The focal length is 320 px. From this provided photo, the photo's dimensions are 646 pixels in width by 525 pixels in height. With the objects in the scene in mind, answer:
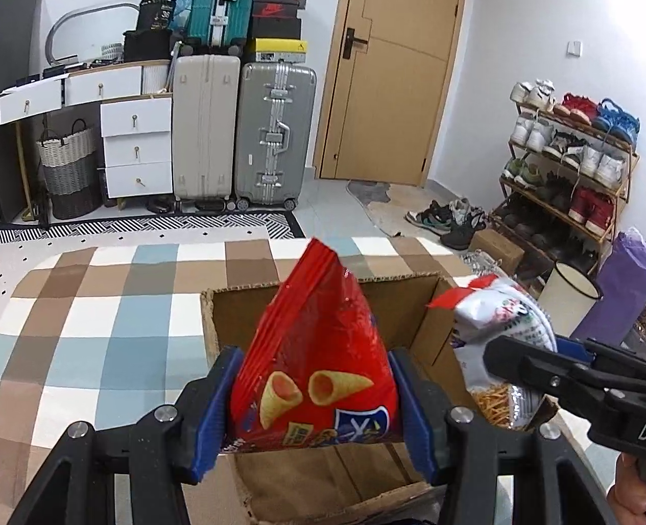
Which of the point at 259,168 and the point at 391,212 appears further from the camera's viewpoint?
the point at 391,212

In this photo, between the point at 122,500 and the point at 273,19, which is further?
the point at 273,19

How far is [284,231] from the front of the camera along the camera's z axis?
1.739 meters

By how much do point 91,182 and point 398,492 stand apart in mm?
2178

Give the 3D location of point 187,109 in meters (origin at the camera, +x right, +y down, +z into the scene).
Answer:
(-0.726, -0.835, 1.441)

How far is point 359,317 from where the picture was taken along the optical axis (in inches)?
3.41

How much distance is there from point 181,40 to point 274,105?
2.332 ft

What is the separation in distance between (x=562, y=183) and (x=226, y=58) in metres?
2.046

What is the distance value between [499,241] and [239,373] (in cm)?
197.0

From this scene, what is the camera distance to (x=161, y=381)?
291 mm

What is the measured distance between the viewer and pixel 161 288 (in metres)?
0.412

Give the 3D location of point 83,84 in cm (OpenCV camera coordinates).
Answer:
(-129.6, -99.2, 113.0)

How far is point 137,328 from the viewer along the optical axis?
0.342m

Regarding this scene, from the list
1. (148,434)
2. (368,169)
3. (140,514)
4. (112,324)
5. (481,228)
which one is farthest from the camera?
(368,169)

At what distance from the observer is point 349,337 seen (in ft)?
0.281

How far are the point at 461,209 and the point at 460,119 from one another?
88.0 centimetres

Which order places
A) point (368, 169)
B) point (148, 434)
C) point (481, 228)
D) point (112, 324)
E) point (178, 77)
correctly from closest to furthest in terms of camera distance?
point (148, 434)
point (112, 324)
point (178, 77)
point (481, 228)
point (368, 169)

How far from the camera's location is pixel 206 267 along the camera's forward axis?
0.471m

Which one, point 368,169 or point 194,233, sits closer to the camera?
point 194,233

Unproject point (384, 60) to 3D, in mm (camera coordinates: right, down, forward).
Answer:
(489, -1581, 2055)

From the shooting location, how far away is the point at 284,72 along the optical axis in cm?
147.9

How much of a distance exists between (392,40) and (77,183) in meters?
2.453

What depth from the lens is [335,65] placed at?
2.001 metres
